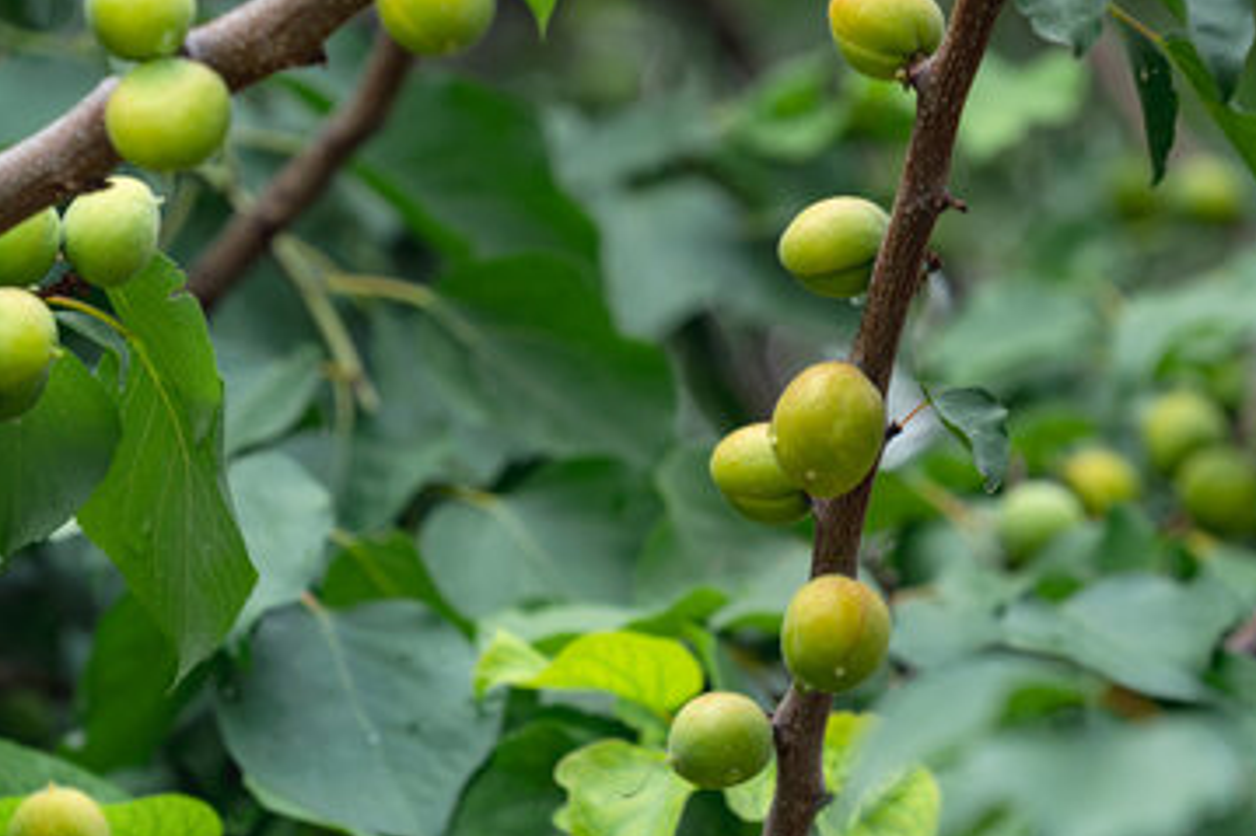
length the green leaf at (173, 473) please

10.1 centimeters

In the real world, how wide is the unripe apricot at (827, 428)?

2.9 centimeters

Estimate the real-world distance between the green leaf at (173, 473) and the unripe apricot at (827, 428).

18.1 centimeters

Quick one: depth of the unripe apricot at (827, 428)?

66.3 centimeters

